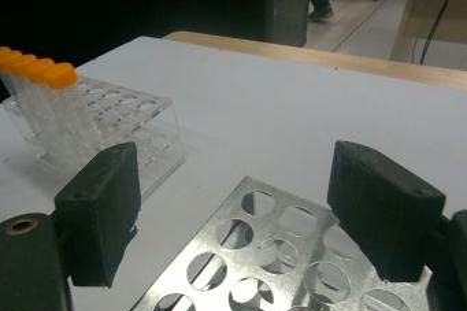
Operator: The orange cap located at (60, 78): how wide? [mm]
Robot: 21 mm
